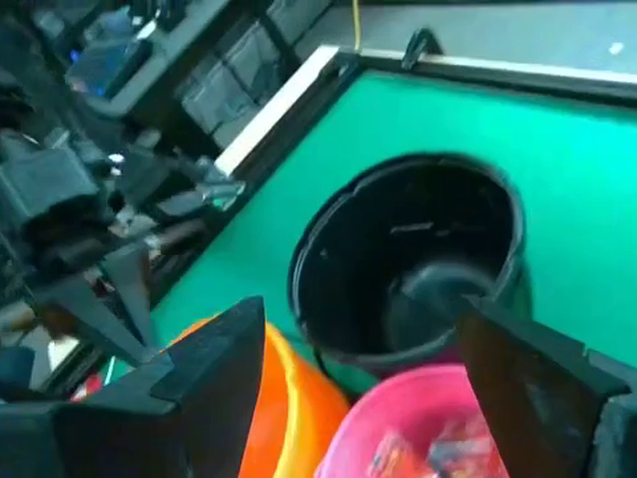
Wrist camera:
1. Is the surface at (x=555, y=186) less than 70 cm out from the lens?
Yes
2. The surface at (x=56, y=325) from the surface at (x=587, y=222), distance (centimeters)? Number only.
42.5
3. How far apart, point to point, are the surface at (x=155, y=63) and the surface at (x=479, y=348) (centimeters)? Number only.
101.4
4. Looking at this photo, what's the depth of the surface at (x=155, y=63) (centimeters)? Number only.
93.6
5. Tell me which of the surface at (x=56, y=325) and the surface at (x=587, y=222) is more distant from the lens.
surface at (x=587, y=222)
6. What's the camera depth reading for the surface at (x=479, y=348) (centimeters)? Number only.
9.2
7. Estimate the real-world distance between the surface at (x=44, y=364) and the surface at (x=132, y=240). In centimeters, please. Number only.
58.2
